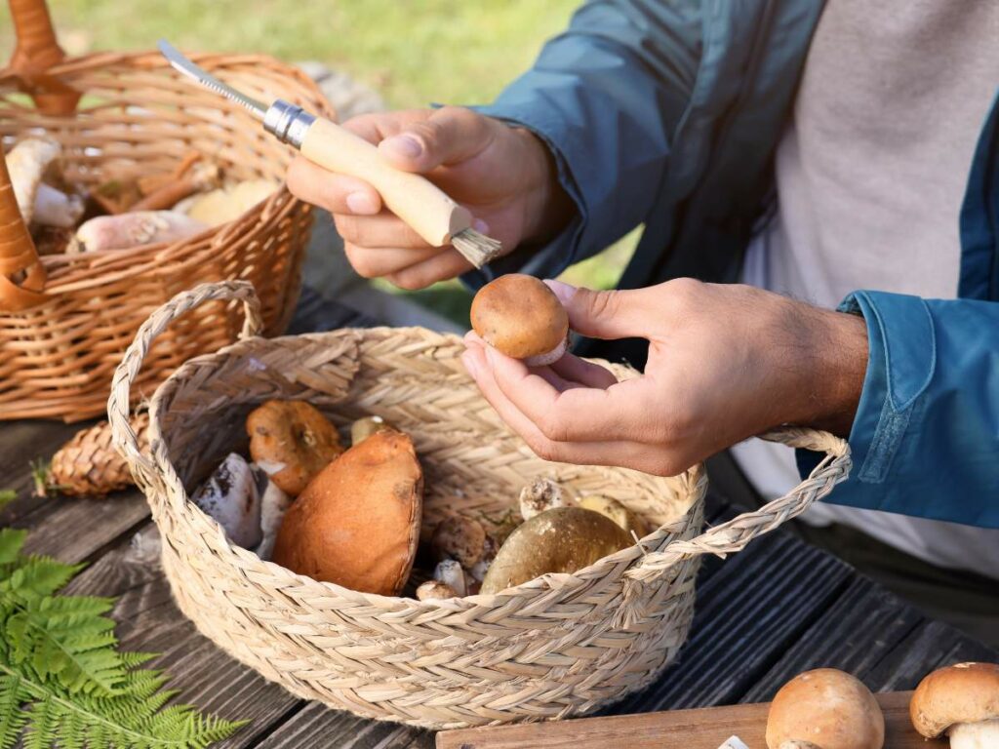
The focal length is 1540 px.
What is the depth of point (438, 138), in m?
0.846
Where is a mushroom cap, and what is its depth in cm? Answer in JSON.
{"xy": [359, 517], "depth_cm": 79.7}
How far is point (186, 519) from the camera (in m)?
0.757
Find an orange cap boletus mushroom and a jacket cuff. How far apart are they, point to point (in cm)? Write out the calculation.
Orange cap boletus mushroom: at (522, 319), depth: about 75.5 cm
Jacket cuff: at (885, 394), depth: about 79.2 cm
Offset across the image: about 19.1 cm
Depth offset = 79.2 - 75.5 = 3.7 cm
Total distance = sqrt(offset across the image^2 + depth offset^2) = sqrt(19.1^2 + 3.7^2) = 19.5 cm
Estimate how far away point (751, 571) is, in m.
0.884
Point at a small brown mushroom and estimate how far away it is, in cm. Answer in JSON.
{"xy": [553, 547], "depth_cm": 78.0}
